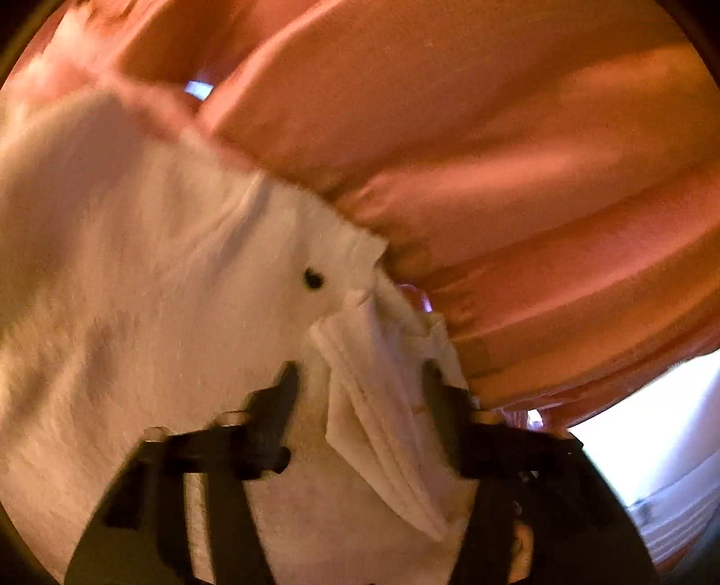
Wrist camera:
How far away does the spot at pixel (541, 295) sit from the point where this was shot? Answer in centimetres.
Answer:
about 26.4 centimetres
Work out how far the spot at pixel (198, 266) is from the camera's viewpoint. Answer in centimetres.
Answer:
about 14.7 centimetres
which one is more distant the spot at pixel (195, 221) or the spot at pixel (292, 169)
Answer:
the spot at pixel (292, 169)
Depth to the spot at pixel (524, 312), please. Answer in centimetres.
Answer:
about 28.0 centimetres
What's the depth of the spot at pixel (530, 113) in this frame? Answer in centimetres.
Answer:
about 12.9 centimetres
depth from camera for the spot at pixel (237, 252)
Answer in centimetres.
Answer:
about 17.4 centimetres
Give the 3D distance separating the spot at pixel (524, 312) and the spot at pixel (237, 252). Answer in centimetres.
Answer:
about 29.9 centimetres
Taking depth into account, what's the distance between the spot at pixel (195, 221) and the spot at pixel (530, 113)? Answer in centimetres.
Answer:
about 23.4 centimetres
